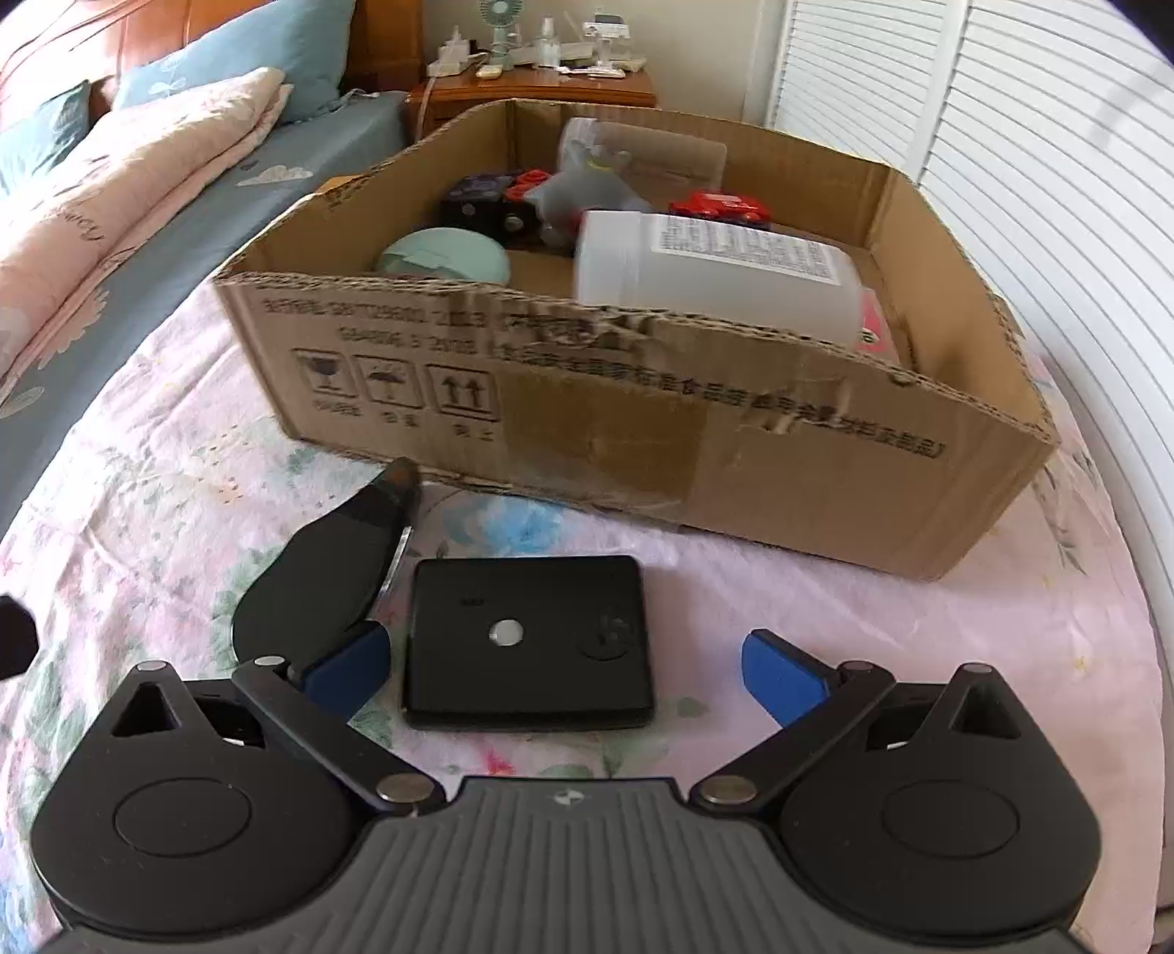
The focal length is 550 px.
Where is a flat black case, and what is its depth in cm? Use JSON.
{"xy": [529, 639], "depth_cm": 14.5}
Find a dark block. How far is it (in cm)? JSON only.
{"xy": [478, 206], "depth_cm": 23.4}
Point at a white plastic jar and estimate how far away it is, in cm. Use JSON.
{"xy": [720, 265], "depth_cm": 13.5}
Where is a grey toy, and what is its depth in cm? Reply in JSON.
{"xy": [588, 195], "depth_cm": 21.3}
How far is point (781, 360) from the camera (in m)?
0.112
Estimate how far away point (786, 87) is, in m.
0.931
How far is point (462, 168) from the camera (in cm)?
25.8
